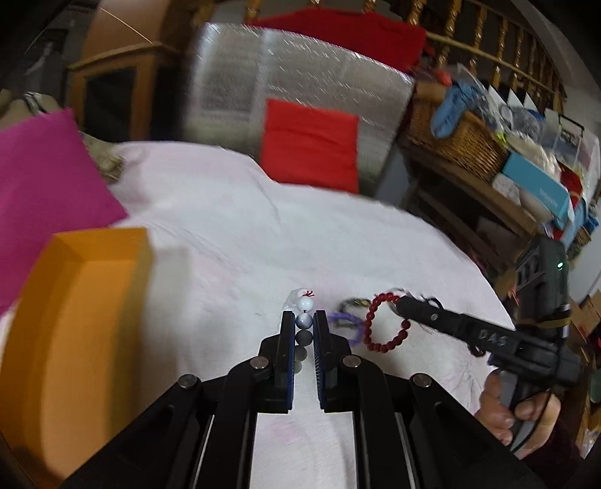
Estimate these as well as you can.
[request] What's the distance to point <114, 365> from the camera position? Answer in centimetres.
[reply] Estimated at 13.6 centimetres.
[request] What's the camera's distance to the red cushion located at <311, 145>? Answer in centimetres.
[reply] The depth is 80.9 centimetres.
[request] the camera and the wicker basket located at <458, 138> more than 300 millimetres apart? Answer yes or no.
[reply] Yes
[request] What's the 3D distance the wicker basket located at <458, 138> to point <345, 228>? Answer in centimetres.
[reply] Around 59.1 centimetres, point to point.
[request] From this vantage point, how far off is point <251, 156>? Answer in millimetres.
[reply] About 963 millimetres from the camera.
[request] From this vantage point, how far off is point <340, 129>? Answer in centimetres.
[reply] Somewhere near 85.0 centimetres.
